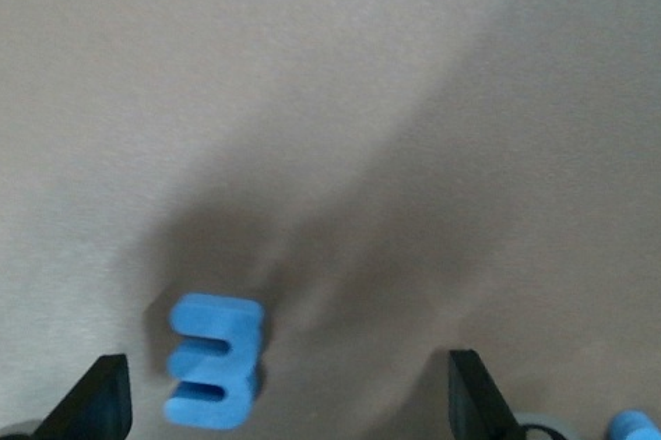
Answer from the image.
* **the blue E-like letter near (211, 377) - width:** 2.5 cm
* **the blue E-like letter near (211, 377) real-world length:** 3.8 cm
